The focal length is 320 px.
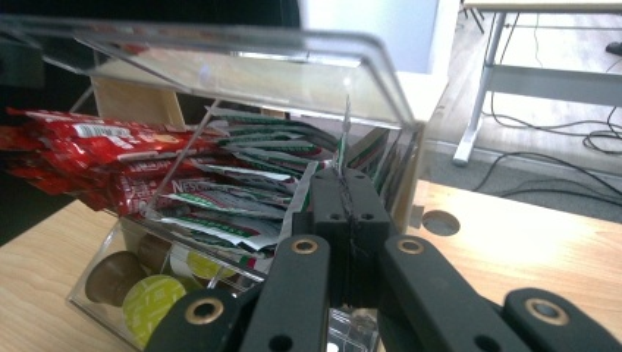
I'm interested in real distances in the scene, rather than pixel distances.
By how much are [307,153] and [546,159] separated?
190.0cm

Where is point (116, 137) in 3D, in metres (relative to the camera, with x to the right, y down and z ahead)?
(-0.106, -0.021, 0.173)

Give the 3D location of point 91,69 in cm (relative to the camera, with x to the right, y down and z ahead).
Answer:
(-16.5, -8.0, 23.9)

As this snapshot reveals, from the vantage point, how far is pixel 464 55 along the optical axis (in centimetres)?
295.1

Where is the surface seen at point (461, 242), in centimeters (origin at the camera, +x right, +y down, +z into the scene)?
(19.4, 8.6, 40.7)

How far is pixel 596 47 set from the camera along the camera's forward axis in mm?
2743

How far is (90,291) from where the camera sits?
11.29 inches

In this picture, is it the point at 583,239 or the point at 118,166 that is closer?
the point at 118,166

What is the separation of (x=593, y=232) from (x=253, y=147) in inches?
17.96

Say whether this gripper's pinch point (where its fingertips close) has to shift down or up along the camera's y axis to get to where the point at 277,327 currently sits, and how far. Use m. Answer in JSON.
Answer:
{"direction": "down", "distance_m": 0.017}

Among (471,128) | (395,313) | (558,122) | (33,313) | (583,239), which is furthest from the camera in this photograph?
(558,122)

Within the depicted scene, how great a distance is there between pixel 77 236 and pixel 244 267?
0.435 metres

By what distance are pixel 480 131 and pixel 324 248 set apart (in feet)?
6.922

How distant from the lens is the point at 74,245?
44.5 cm

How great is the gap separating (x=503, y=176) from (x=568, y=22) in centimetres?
251.5

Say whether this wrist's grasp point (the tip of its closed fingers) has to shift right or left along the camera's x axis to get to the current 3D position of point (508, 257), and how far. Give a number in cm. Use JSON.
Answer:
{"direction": "right", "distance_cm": 23.1}

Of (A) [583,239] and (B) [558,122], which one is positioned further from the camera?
(B) [558,122]

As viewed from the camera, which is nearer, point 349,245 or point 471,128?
point 349,245

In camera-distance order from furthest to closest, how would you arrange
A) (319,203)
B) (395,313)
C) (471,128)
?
(471,128), (319,203), (395,313)

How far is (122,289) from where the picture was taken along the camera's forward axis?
0.291 m

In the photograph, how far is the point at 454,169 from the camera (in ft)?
5.343

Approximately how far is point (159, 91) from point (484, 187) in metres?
1.549

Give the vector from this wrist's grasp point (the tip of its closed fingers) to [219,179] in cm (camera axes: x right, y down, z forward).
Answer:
(-6.9, -0.4, 9.8)

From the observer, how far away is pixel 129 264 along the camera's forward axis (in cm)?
30.5

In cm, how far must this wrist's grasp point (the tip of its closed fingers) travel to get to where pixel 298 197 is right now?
5.7

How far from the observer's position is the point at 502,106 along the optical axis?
7.023 feet

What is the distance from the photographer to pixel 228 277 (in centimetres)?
27.4
